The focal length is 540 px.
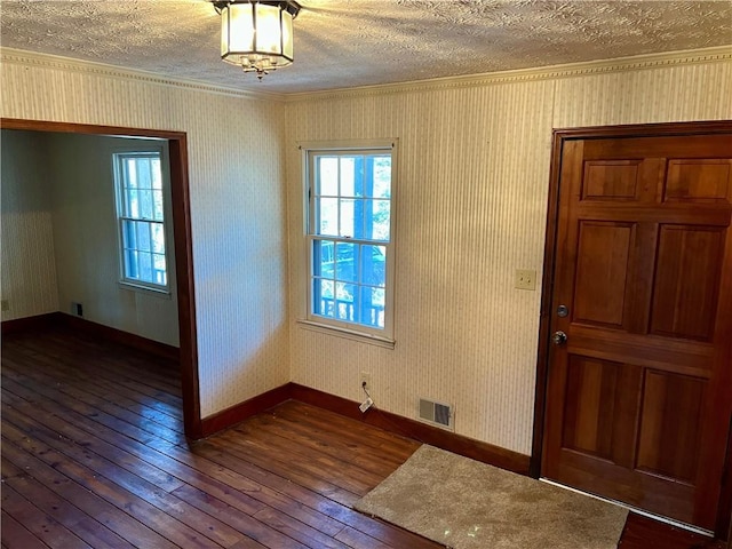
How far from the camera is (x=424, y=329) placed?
3.51 m

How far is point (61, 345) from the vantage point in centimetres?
555

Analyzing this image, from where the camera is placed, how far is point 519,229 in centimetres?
305

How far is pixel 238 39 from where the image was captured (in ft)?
5.61

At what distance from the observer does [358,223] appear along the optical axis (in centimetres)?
374

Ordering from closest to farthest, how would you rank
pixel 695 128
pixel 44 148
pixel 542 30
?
pixel 542 30 < pixel 695 128 < pixel 44 148

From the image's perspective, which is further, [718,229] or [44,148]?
[44,148]

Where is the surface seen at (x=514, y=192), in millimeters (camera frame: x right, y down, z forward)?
(836, -462, 3047)

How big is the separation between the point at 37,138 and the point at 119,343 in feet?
8.07

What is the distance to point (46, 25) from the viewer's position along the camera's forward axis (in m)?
2.08

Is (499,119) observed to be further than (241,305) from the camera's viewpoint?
No

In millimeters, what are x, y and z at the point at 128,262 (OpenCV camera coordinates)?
(-2396, -121, 5449)

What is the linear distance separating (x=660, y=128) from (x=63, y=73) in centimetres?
297

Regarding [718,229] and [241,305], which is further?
[241,305]

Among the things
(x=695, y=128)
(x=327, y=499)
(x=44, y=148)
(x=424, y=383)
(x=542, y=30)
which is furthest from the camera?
(x=44, y=148)

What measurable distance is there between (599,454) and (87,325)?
5.33 m

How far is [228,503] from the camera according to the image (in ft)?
9.57

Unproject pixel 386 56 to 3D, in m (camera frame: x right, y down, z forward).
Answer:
(0.10, -1.04, 2.58)

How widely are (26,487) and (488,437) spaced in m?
2.69

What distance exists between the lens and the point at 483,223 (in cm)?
318

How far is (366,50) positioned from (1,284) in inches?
211

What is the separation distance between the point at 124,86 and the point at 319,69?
1.10 metres

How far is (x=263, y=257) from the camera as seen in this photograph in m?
3.95
